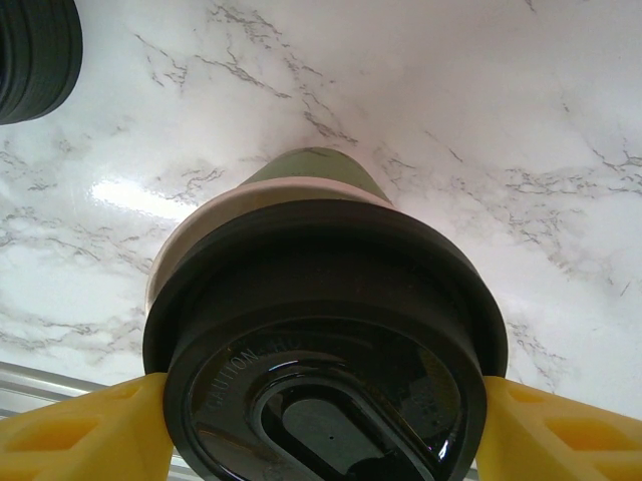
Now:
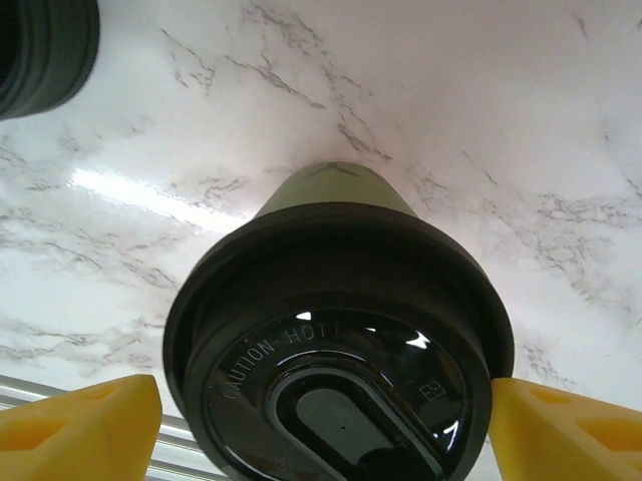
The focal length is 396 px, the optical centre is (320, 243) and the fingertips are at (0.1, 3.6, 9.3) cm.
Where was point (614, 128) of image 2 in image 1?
[573, 99]
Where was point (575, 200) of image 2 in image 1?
[542, 173]
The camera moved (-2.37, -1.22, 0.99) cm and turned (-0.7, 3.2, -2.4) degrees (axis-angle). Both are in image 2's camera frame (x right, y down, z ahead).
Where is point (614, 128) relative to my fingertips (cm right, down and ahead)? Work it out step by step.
Match in image 1: (573, 99)
Lens distortion: small
Without the rotation = (573, 99) rotated by (0.7, -3.2, 2.4) degrees = (550, 108)
Parallax in x = 550 - 614 = -64 px
Pixels from centre = 550 - 320 = 230 px
Depth = (focal length * move right - pixels from centre * move ahead) / parallax = (396 * (-2.37) - 230 * 0.99) / (-64) = (-938.52 - 227.7) / (-64) = -1166.22 / (-64) = 18.2 cm
Right of the camera = (x - centre x) * depth / focal length = (614 - 320) * 18.2 / 396 = 13.5 cm
Down from the camera = (y - centre y) * depth / focal length = (128 - 243) * 18.2 / 396 = -5.3 cm
Offset = (right, down, depth) - fingertips = (13.5, -5.3, 18.2) - (0.1, 3.6, 9.3) = (13.4, -8.9, 8.9) cm
Would closing now pinch that exact spot? no
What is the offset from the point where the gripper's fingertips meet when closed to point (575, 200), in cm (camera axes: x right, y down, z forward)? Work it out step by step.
Match in image 1: (542, 173)
Lens distortion: small
Without the rotation = (542, 173) rotated by (0.7, -3.2, 2.4) degrees = (517, 179)
Parallax in x = 517 - 575 = -58 px
Pixels from centre = 517 - 320 = 197 px
Depth = (focal length * move right - pixels from centre * move ahead) / parallax = (396 * (-2.37) - 197 * 0.99) / (-58) = (-938.52 - 195.03) / (-58) = -1133.55 / (-58) = 19.5 cm
Right of the camera = (x - centre x) * depth / focal length = (575 - 320) * 19.5 / 396 = 12.6 cm
Down from the camera = (y - centre y) * depth / focal length = (200 - 243) * 19.5 / 396 = -2.1 cm
Offset = (right, down, depth) - fingertips = (12.6, -2.1, 19.5) - (0.1, 3.6, 9.3) = (12.5, -5.7, 10.2) cm
Would closing now pinch that exact spot? no
